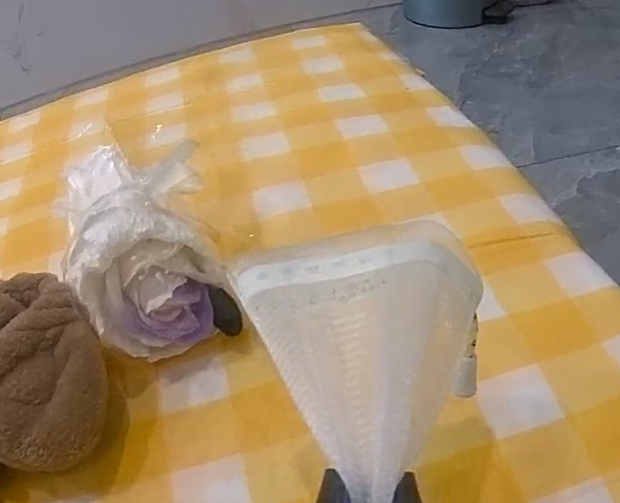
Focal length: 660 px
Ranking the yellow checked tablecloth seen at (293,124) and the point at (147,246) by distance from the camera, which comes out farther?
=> I'd go with the yellow checked tablecloth seen at (293,124).
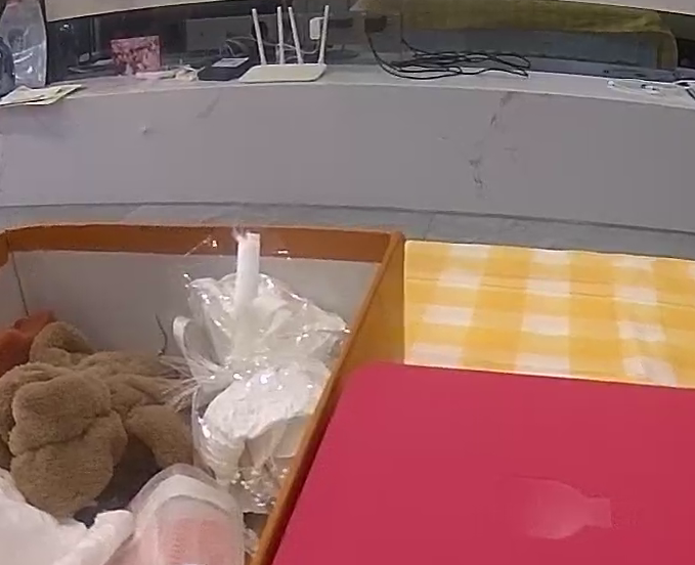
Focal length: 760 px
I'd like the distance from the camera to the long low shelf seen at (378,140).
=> Around 1725 millimetres.
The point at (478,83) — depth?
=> That's 1653 millimetres.
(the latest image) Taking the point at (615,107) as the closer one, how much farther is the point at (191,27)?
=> I'd say 406 millimetres.
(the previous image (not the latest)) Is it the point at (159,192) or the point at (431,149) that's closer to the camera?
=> The point at (159,192) is nearer.
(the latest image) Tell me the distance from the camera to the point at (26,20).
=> The point at (26,20) sits about 2030 millimetres away.
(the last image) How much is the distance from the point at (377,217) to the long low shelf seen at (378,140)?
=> Around 175 millimetres, point to point.
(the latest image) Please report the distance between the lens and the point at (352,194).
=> It's 1796 millimetres away.
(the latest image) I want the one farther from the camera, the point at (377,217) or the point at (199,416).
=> The point at (377,217) is more distant.
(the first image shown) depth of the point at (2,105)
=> It's 1568 millimetres away.
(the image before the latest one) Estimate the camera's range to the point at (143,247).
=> 254 millimetres.
